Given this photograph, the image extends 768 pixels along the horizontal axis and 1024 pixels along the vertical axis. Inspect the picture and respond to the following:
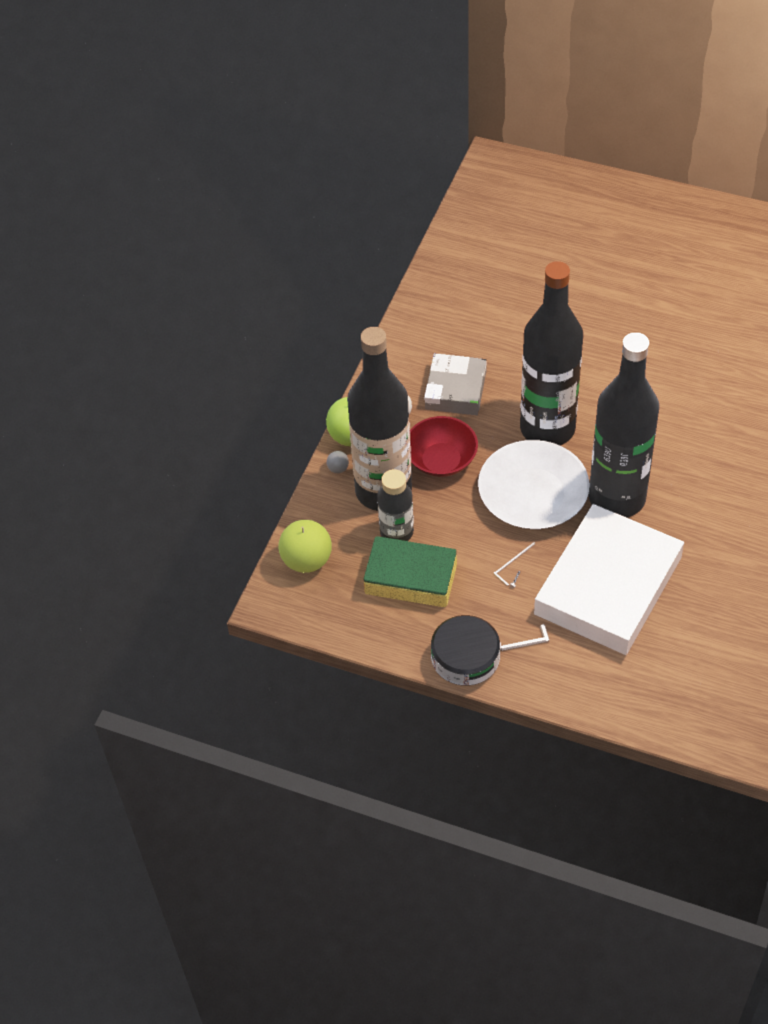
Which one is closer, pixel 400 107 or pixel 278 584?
pixel 278 584

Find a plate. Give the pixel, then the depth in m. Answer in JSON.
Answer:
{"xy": [533, 484], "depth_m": 2.244}

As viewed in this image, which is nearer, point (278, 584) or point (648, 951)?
point (648, 951)

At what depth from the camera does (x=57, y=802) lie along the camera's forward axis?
9.996 feet

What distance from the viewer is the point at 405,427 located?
212.3 cm

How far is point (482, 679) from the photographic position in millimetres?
2065

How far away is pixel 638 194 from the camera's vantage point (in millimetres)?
2565

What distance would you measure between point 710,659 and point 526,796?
1.00 m

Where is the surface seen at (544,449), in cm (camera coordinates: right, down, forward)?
(21.4, -8.3, 225.9)

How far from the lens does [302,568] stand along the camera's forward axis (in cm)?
214.7

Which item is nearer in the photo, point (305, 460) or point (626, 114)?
point (626, 114)

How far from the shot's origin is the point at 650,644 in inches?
82.54

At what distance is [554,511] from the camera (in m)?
2.22

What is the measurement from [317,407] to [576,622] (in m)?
1.57

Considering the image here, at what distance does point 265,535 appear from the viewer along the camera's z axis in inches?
132.98

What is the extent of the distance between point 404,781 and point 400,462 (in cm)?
103.7

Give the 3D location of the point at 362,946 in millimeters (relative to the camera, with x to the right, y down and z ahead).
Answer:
(-26, 530, 2067)

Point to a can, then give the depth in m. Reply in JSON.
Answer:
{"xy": [465, 650], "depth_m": 2.061}

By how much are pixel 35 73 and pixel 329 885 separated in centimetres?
287.5
